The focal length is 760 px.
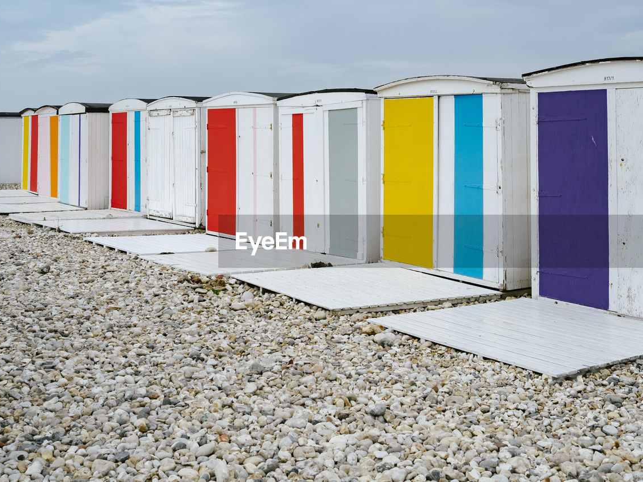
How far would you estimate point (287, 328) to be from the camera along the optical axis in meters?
6.04

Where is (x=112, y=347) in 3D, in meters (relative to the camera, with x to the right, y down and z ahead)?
(-1.49, 0.76, 5.46)

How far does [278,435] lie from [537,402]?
1.52m

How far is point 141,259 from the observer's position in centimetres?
902

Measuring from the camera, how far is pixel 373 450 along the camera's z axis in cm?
370

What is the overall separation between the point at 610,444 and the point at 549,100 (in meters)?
3.46

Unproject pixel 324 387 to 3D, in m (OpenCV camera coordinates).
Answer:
(0.02, 0.89, 4.60)

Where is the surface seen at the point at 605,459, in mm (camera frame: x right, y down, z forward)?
(1340, 1031, 3582)

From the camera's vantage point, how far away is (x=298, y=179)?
9.56 meters

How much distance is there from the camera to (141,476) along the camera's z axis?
3.46 m

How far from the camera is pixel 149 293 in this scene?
7.12 m

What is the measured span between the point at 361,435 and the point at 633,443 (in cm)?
135

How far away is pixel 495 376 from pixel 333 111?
4835 millimetres

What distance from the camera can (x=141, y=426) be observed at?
3.97m

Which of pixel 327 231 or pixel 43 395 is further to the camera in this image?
pixel 327 231

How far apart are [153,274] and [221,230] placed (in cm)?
308

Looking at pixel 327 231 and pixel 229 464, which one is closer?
pixel 229 464

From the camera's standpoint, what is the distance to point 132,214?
549 inches

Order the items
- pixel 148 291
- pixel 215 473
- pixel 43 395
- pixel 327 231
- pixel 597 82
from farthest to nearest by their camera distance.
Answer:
1. pixel 327 231
2. pixel 148 291
3. pixel 597 82
4. pixel 43 395
5. pixel 215 473

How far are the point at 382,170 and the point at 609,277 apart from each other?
3.02 meters

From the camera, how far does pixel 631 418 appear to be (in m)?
4.09

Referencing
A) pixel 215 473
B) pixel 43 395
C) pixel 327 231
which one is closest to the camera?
pixel 215 473

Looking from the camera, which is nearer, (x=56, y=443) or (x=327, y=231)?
(x=56, y=443)
